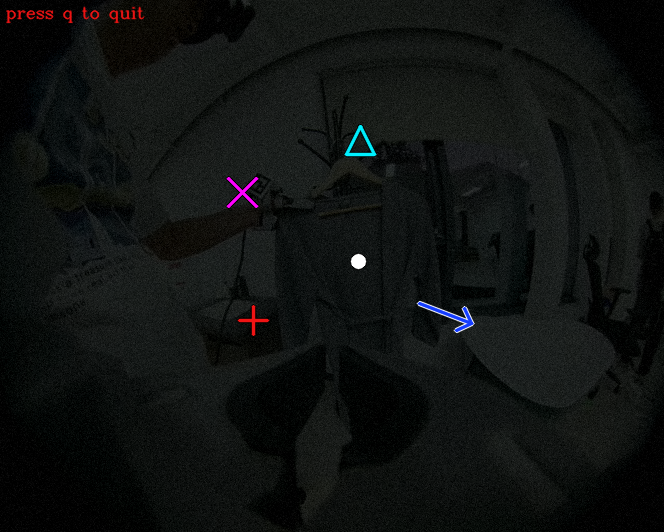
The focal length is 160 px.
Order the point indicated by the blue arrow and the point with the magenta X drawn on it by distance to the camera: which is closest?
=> The point indicated by the blue arrow.
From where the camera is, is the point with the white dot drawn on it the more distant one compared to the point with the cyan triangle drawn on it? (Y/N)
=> N.
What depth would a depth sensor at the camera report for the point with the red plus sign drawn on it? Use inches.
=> 29.0 in.
